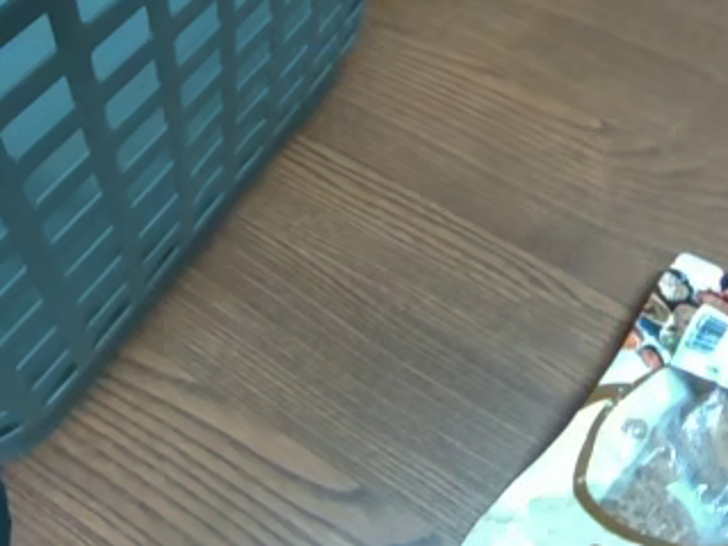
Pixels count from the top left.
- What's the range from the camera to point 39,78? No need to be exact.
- 21 cm
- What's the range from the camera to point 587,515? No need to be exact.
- 33 cm
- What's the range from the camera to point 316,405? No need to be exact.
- 37 cm
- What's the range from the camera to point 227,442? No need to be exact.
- 36 cm
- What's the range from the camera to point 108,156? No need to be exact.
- 26 cm
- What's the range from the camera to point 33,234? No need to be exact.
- 24 cm
